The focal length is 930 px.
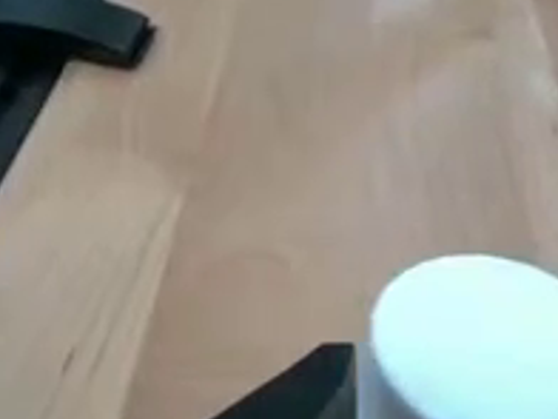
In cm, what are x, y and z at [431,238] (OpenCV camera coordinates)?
(4.1, 0.8, 24.5)

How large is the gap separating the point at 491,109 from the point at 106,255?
13.9 cm

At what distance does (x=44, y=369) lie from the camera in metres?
0.200

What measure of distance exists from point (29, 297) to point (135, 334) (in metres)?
0.025

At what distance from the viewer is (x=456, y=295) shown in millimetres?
125

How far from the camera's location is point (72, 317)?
0.211 meters

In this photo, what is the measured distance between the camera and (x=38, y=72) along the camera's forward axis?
0.933ft

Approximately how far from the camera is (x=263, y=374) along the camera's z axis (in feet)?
0.667

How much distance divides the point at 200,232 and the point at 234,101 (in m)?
0.061

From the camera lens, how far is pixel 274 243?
0.776 ft

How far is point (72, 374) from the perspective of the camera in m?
0.199

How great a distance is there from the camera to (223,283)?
0.734 feet

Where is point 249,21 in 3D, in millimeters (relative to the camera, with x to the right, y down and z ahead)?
(-9, -65, 324)

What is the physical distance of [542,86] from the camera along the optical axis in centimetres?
31.6

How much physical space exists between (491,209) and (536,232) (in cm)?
1.5

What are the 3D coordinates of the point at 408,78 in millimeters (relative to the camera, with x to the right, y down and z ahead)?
(44, -44, 309)
